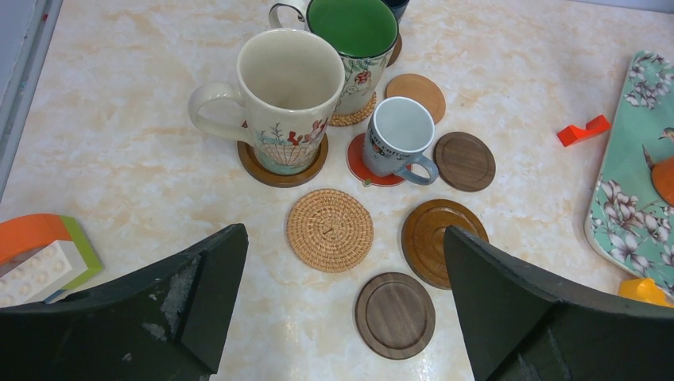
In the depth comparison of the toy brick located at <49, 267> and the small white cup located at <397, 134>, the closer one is the toy brick.
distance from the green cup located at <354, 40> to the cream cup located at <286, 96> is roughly 10.3 cm
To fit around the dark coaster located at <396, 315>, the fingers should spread 9.1 cm.
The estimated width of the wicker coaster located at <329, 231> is 10.1 cm.
